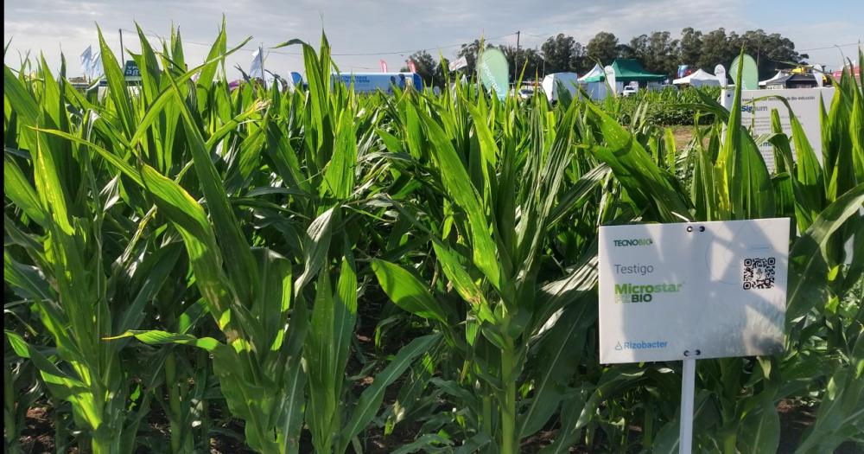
- what is distance between the white sign board @ (x=692, y=290) and the green leaf @ (x=168, y=338)
I need it in feet. Number only.
= 5.5
- narrower than 4 ft, the white sign board @ (x=692, y=290)? Return a boolean.
= true
